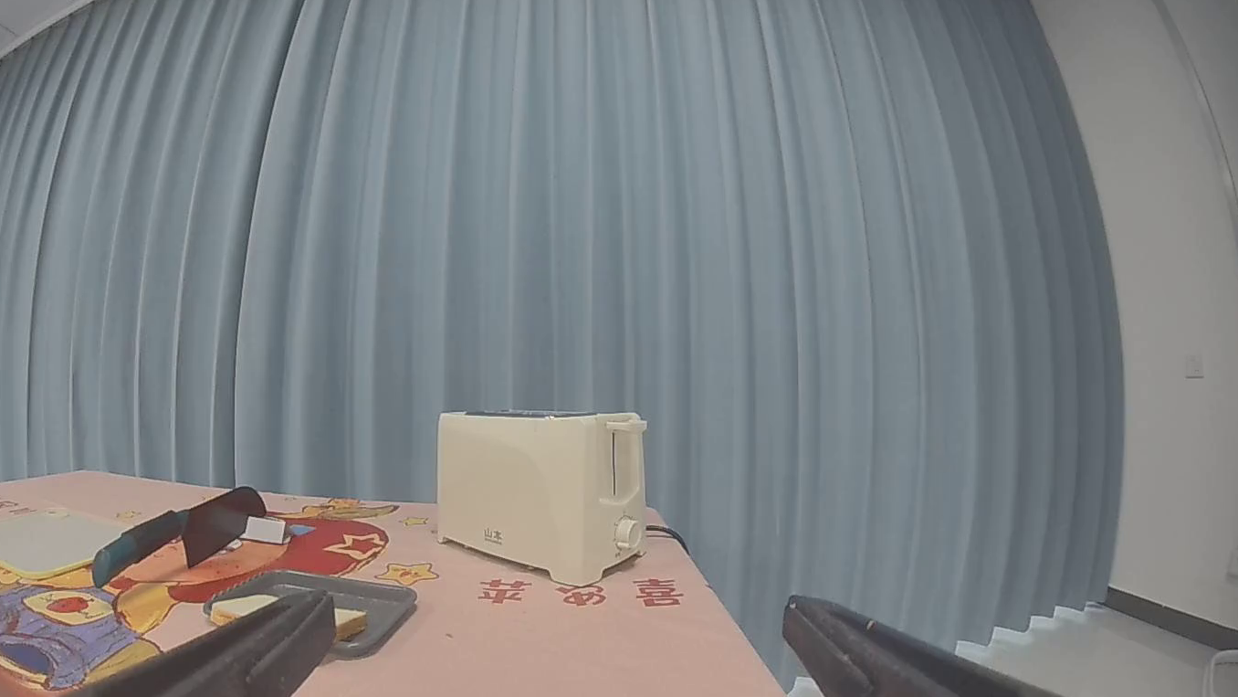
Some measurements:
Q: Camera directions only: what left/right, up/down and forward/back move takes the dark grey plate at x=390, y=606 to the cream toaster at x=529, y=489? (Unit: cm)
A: Right 11.4cm; up 8.2cm; forward 9.6cm.
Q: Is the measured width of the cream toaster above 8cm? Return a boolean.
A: True
